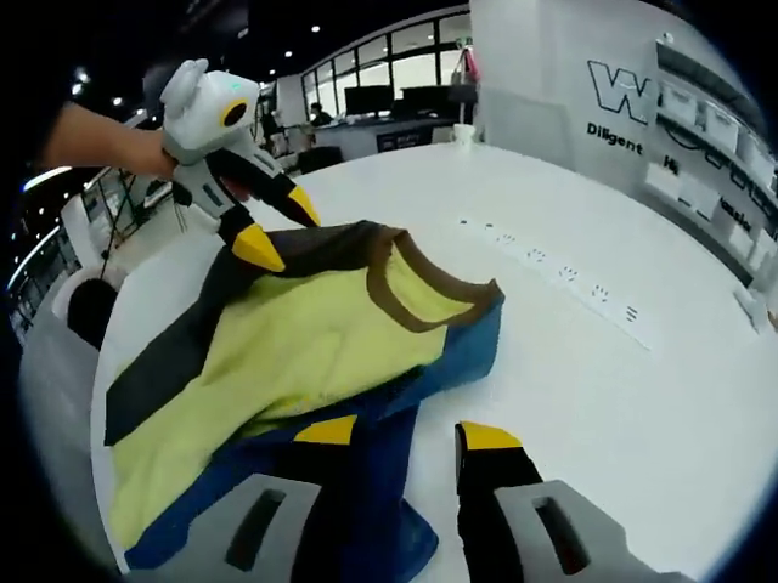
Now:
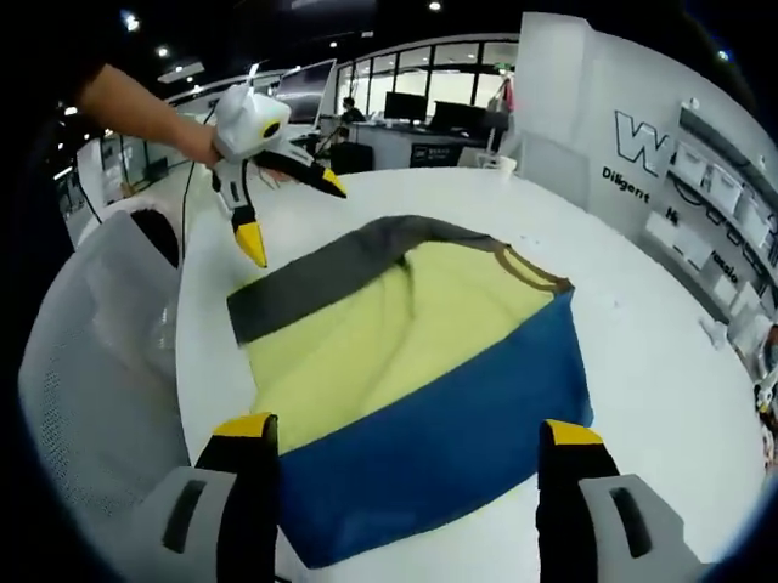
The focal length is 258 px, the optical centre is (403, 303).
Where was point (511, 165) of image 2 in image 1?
[468, 132]
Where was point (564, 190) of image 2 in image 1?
[544, 150]
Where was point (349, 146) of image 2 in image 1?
[317, 151]
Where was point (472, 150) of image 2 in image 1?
[443, 129]
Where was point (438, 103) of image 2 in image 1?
[404, 91]
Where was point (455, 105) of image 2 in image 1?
[421, 88]
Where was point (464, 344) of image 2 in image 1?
hidden
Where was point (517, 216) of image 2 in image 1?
[464, 192]
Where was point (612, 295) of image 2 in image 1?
[621, 296]
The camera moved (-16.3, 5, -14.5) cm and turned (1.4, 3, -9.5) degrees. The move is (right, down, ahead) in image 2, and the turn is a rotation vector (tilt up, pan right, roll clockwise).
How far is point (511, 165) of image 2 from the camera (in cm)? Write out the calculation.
Match in image 1: (468, 132)
Lens distortion: too large to triangulate
Estimated depth ≈ 82.3 cm
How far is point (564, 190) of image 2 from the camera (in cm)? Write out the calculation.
Match in image 1: (544, 150)
Lens distortion: too large to triangulate
Estimated depth ≈ 100.5 cm
